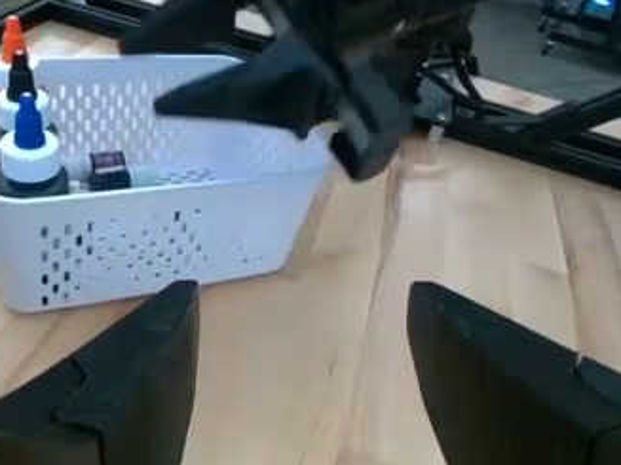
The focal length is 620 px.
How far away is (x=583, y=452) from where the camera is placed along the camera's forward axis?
0.063 m

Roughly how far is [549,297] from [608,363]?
5.8 cm

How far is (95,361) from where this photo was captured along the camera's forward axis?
7.3 cm

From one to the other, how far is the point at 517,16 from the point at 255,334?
4.084 meters

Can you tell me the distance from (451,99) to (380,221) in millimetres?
205

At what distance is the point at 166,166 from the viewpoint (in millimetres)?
448

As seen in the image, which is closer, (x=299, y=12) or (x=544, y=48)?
(x=299, y=12)

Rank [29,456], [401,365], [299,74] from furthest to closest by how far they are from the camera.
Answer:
[401,365] > [299,74] > [29,456]

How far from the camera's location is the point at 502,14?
3.914 meters

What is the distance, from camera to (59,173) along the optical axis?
28.2 centimetres

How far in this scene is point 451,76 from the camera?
2.134 ft

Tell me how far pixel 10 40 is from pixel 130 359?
0.305m

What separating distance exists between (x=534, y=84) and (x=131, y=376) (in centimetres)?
327.5

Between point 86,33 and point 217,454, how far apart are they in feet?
1.564

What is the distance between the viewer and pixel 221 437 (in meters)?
0.297

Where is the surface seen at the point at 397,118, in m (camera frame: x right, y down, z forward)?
(0.038, -0.051, 0.279)

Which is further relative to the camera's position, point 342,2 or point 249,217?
point 249,217

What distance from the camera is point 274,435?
12.03 inches

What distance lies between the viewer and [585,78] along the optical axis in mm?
3299

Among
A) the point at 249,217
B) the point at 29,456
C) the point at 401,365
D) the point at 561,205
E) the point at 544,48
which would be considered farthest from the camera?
the point at 544,48

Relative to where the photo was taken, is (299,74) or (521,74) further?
(521,74)

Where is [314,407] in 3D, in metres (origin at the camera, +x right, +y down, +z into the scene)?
(0.001, 0.090, 0.325)

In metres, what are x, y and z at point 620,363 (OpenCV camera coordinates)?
(0.194, 0.082, 0.410)
